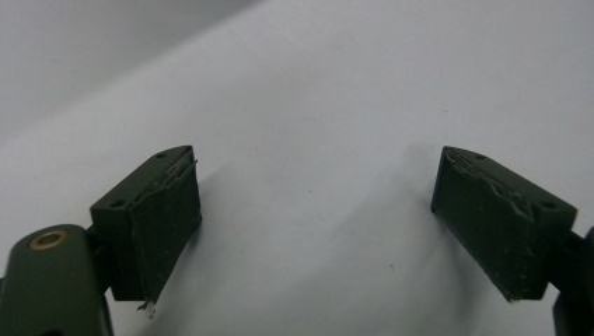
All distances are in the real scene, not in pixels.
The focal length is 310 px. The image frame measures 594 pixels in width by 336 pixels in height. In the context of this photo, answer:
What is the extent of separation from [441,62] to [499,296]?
0.311 feet

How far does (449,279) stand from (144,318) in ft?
0.299

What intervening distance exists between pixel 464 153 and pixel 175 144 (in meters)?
0.096

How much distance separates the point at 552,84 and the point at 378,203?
9.7 centimetres

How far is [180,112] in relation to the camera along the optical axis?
0.118 m

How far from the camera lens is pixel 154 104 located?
0.120 metres

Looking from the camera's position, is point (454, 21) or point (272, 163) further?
point (454, 21)

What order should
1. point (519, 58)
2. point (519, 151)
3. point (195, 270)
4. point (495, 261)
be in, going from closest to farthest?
point (495, 261) → point (195, 270) → point (519, 151) → point (519, 58)

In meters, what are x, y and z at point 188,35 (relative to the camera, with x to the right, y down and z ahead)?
(-0.049, -0.060, 0.136)

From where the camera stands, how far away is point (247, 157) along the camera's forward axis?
0.110 m

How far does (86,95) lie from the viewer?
12.1cm

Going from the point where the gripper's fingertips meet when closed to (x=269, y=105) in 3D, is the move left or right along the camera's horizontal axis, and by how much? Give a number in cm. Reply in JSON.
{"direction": "left", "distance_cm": 2.1}

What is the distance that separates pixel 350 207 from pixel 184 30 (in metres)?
0.109

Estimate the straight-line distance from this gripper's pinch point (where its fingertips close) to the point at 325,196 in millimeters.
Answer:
11

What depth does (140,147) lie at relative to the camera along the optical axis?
4.38 inches

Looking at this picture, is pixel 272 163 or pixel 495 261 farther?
pixel 272 163

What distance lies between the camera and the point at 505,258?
0.222ft

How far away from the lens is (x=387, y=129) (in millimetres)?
116

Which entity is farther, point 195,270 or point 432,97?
point 432,97

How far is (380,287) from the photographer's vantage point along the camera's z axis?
0.092 metres

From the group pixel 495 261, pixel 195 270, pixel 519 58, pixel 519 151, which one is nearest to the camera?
pixel 495 261

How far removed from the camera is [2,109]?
0.118m

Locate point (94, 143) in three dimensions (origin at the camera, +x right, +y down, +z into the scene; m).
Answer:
(-0.075, -0.009, 0.112)

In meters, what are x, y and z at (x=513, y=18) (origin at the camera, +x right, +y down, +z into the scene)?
(0.104, -0.072, 0.146)

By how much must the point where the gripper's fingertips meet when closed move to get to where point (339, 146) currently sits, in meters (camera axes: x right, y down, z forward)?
(0.006, -0.010, 0.001)

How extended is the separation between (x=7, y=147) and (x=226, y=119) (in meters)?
0.080

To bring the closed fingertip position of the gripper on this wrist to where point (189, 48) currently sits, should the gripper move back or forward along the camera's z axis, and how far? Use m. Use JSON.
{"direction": "forward", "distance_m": 0.021}
